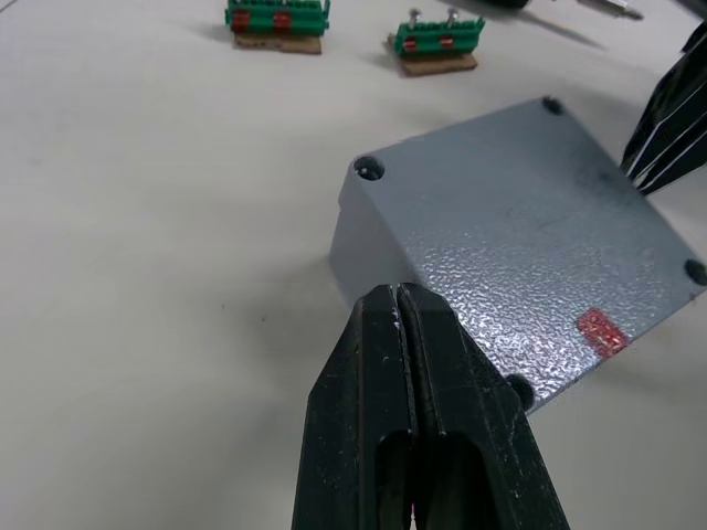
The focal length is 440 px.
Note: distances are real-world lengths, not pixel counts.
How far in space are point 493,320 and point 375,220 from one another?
39 millimetres

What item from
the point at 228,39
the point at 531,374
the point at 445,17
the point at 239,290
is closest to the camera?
the point at 531,374

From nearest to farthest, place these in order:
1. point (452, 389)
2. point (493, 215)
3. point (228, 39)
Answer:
point (452, 389) → point (493, 215) → point (228, 39)

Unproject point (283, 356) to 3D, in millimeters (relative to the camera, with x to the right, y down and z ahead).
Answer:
(-22, 30, 137)

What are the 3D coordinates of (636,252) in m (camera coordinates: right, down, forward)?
(0.079, -0.003, 0.119)

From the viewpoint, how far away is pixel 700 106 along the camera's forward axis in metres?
0.128

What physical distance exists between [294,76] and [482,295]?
5.79 inches

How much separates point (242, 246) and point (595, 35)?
0.899ft

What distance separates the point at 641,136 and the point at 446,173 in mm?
69

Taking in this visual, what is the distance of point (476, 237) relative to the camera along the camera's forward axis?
0.369 ft

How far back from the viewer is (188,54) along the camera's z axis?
19.3 cm

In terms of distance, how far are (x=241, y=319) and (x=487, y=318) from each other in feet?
0.255

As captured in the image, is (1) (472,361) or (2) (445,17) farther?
(2) (445,17)

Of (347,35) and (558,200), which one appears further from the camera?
(347,35)

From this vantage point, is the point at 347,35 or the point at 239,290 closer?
the point at 239,290

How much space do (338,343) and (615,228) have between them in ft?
0.304

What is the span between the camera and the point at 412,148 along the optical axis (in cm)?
12.3

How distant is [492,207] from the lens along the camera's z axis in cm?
11.8

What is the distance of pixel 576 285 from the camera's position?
11.1cm

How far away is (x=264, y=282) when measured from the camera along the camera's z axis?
0.148m

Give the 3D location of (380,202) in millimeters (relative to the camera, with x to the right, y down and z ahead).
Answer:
(7, -15, 113)

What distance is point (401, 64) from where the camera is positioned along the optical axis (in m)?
0.222

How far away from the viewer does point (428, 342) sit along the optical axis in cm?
7.1
